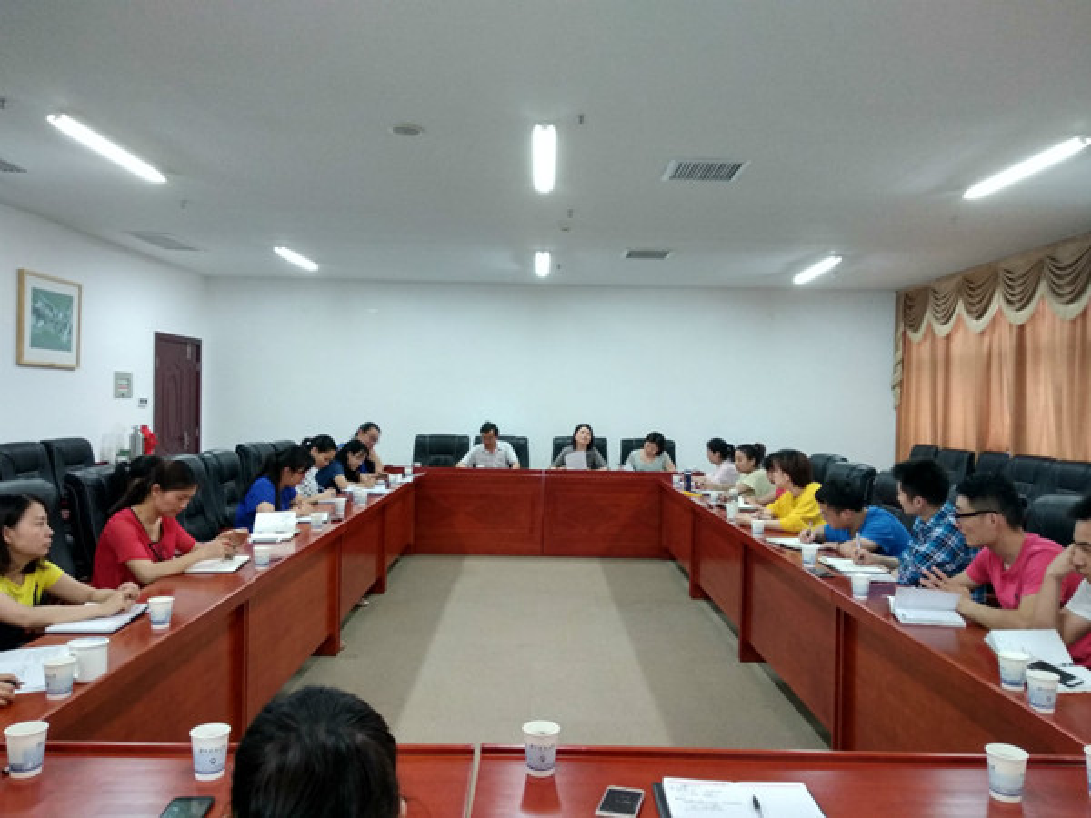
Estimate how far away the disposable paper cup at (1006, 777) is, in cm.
148.4
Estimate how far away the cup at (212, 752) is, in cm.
155.2
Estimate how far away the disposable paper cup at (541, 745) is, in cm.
155.0
